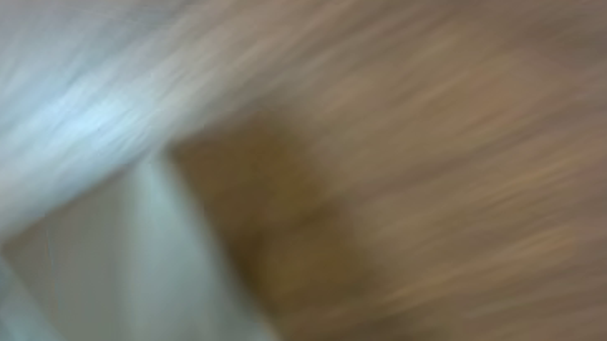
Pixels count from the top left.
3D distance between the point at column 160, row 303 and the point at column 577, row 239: 15.8 cm
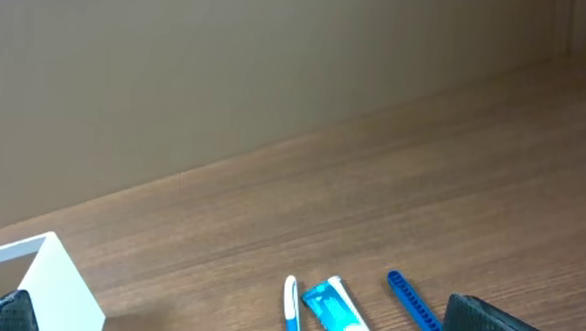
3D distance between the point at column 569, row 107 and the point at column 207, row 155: 45.8 cm
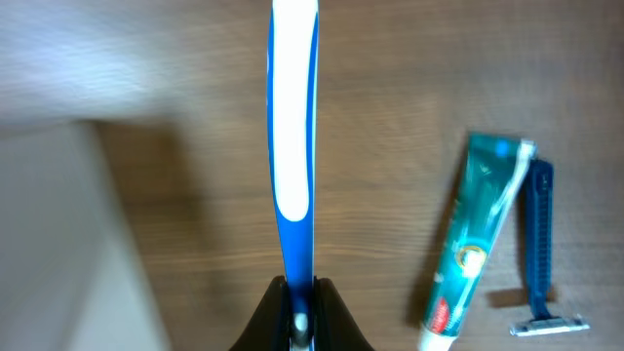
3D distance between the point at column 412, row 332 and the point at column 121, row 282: 19.9 cm
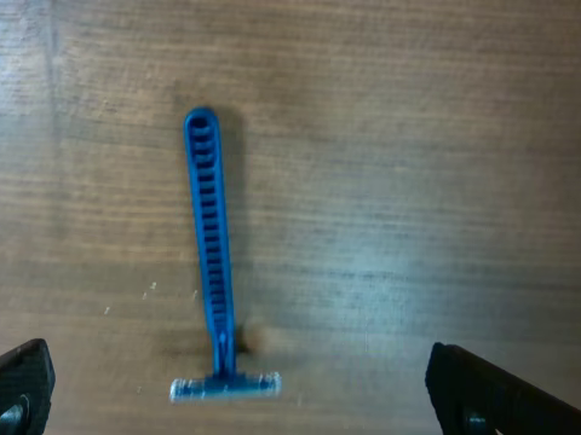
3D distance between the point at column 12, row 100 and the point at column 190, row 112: 5.6 cm
